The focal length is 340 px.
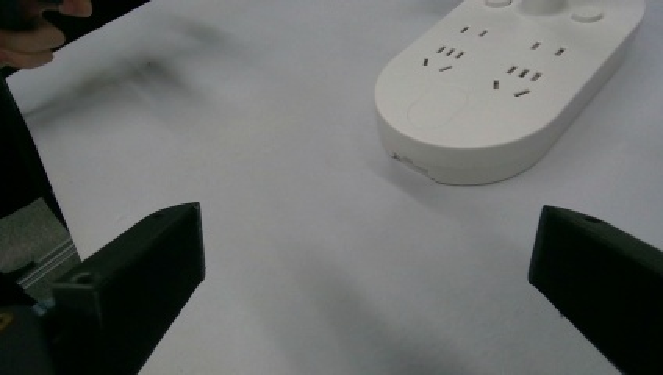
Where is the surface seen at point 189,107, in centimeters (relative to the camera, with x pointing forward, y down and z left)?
(29.3, -6.9, 12.2)

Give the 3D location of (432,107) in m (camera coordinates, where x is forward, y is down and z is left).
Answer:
(0.177, -0.042, -0.053)

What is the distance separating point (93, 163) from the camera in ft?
0.92

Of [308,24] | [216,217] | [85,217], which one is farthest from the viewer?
[308,24]

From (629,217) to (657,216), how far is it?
11 millimetres

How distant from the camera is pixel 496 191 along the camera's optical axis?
17.3 cm

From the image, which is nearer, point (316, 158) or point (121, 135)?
point (316, 158)

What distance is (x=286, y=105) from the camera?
0.851ft

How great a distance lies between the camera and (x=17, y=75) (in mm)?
445

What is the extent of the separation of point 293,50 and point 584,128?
230 mm

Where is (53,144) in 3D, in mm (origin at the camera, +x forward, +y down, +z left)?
(315, -40, 258)

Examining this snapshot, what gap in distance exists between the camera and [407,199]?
7.21 inches

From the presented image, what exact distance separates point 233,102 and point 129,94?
0.14 meters

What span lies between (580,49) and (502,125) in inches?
2.71

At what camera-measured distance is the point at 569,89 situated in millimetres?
162

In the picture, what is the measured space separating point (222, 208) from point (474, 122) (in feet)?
0.50

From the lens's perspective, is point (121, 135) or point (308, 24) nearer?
point (121, 135)

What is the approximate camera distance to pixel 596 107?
18.7 centimetres

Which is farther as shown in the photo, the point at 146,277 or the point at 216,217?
the point at 216,217

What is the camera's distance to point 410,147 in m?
0.17

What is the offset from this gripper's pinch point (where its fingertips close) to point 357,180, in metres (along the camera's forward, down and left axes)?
(0.087, -0.010, -0.007)

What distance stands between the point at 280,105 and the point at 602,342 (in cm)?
23.5

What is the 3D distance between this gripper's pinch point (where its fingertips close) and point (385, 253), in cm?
6.4

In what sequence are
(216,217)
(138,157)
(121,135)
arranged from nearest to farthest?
(216,217) → (138,157) → (121,135)

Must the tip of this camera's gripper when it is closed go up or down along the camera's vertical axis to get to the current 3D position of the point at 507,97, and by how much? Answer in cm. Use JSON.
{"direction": "up", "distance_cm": 5.1}

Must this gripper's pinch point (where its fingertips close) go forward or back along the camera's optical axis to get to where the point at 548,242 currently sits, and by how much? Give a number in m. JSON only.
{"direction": "back", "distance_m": 0.035}

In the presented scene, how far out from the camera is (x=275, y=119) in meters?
0.25
